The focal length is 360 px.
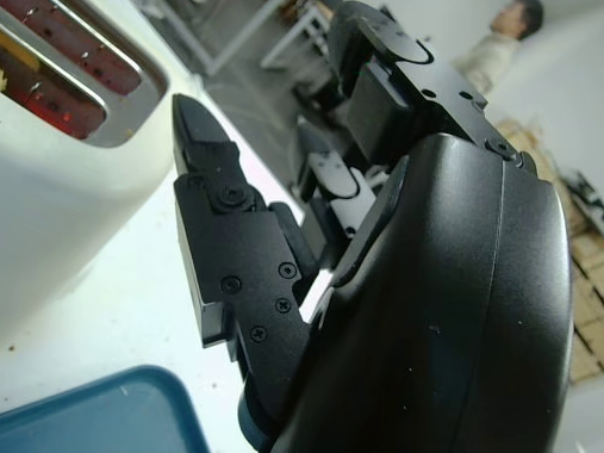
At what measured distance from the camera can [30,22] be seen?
159 mm

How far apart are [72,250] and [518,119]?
10.590 ft

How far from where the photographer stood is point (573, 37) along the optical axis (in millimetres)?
2505

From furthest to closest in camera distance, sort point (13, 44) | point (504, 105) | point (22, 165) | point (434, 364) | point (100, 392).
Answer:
point (504, 105)
point (100, 392)
point (13, 44)
point (22, 165)
point (434, 364)

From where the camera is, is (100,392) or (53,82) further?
(100,392)

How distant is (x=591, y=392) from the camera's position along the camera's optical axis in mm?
2879

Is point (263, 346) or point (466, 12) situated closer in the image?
point (263, 346)

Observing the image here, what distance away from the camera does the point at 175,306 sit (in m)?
0.316

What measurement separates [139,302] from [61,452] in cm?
11.0

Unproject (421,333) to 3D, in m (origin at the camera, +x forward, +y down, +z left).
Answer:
(0.055, 0.016, -0.018)

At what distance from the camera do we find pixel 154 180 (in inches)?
5.48

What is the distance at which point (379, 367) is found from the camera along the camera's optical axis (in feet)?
0.182

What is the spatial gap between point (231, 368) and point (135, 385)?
0.093 m

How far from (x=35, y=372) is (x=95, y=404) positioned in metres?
0.040

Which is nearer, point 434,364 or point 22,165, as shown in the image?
point 434,364

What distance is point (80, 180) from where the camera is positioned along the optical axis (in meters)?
0.115

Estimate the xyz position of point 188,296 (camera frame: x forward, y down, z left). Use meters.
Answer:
(0.331, 0.063, 0.102)

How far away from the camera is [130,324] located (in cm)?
27.6

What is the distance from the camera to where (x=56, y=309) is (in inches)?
9.56

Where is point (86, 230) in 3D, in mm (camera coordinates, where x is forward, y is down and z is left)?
(134, 1, 78)

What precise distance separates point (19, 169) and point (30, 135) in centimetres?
1.1

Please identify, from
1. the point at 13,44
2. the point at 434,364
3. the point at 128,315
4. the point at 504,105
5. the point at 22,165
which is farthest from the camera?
the point at 504,105

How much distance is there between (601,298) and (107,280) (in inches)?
138.78
